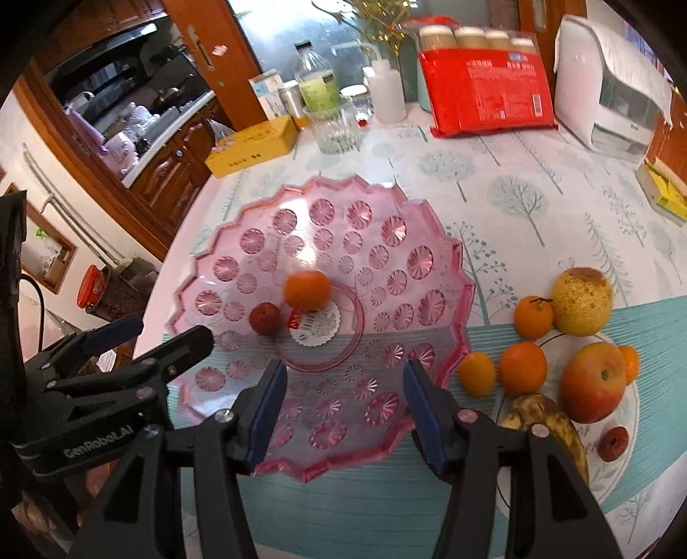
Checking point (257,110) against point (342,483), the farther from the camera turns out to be point (257,110).
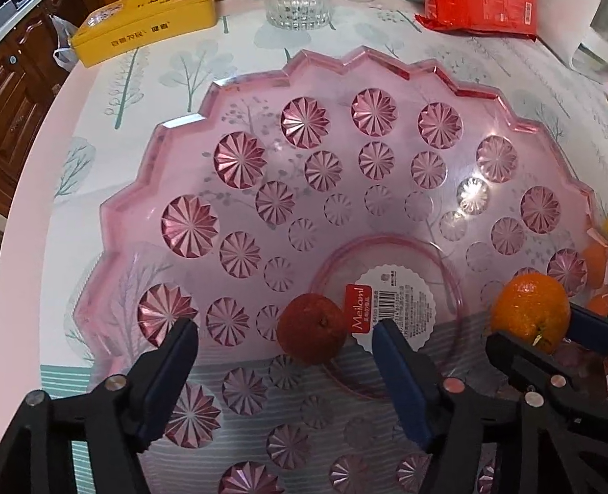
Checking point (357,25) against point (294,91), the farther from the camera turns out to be point (357,25).
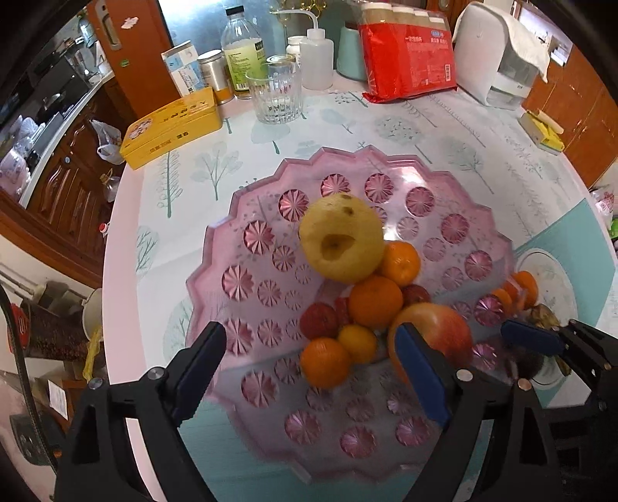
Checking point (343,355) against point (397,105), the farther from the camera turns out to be point (397,105).
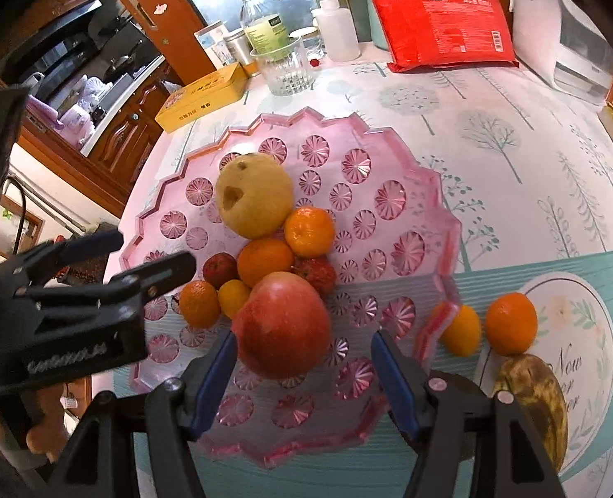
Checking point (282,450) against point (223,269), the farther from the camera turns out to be point (223,269).
